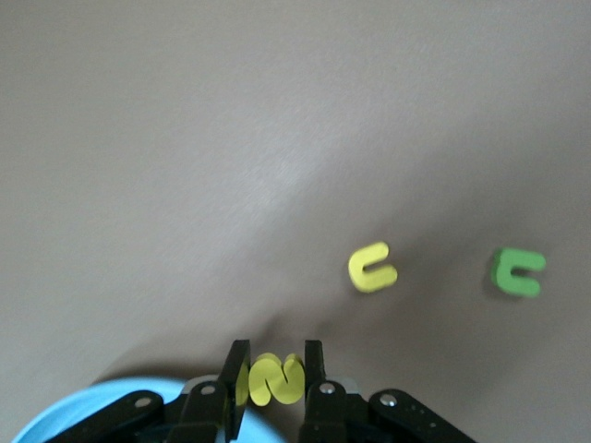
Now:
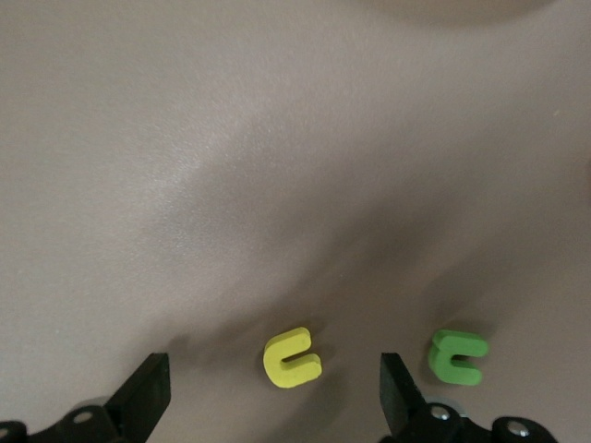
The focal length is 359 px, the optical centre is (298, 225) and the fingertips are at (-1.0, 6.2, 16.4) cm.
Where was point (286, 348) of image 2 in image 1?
[368, 256]
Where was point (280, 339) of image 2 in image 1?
[362, 249]
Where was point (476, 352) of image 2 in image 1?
[534, 265]
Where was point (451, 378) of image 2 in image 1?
[511, 289]
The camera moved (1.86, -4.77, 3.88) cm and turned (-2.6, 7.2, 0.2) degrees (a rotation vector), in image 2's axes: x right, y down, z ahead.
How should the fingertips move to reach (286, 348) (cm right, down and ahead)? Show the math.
Match in image 1: (368, 256)
Lens distortion: small
Without the rotation = (368, 256) rotated by (2.6, -7.2, -0.2) degrees = (322, 239)
Disparity in y = 239 - 348 = -109 px
Pixels from centre = 239 - 225 = 14 px
Depth = (focal length × move down - pixels from centre × move ahead) / disparity = (359 × (-4.77) - 14 × 3.88) / (-109) = (-1712.43 - 54.32) / (-109) = -1766.75 / (-109) = 16.2 cm
Right of the camera = (x - centre x) × depth / focal length = (286 - 298) × 16.2 / 359 = -0.5 cm
Down from the camera = (y - centre y) × depth / focal length = (348 - 225) × 16.2 / 359 = 5.6 cm
From the fingertips = (right, down, depth) - fingertips = (-0.5, 5.6, 16.2) - (-1.0, 6.2, 16.4) = (0.5, -0.6, -0.2) cm
Between the fingers? yes
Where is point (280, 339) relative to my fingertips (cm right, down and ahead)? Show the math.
Match in image 1: (362, 249)
Lens distortion: small
Without the rotation = (362, 249) rotated by (2.6, -7.2, -0.2) degrees = (316, 232)
Disparity in y = 232 - 339 = -107 px
Pixels from centre = 232 - 225 = 7 px
Depth = (focal length × move down - pixels from centre × move ahead) / disparity = (359 × (-4.77) - 7 × 3.88) / (-107) = (-1712.43 - 27.16) / (-107) = -1739.59 / (-107) = 16.3 cm
Right of the camera = (x - centre x) × depth / focal length = (280 - 298) × 16.3 / 359 = -0.8 cm
Down from the camera = (y - centre y) × depth / focal length = (339 - 225) × 16.3 / 359 = 5.2 cm
From the fingertips = (right, down, depth) - fingertips = (-0.8, 5.2, 16.3) - (-1.0, 6.2, 16.4) = (0.2, -1.0, -0.1) cm
Between the fingers? maybe
